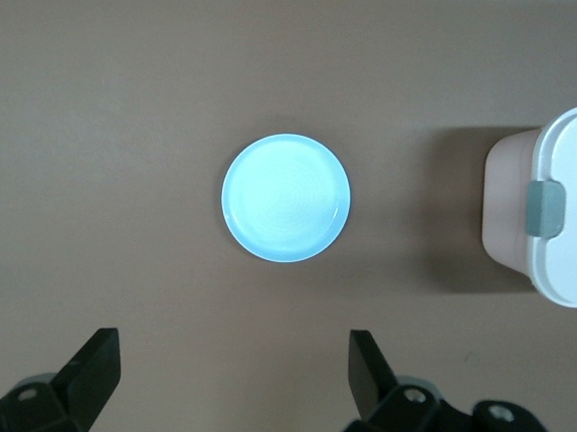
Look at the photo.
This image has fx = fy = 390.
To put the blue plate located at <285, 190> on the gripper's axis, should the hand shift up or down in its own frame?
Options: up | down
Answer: up
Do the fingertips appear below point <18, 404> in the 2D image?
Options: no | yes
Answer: no
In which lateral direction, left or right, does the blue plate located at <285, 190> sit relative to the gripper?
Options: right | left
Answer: right
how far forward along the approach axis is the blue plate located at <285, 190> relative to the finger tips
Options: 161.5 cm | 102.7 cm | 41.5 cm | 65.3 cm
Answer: 41.5 cm
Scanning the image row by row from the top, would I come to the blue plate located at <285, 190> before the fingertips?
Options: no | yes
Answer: yes
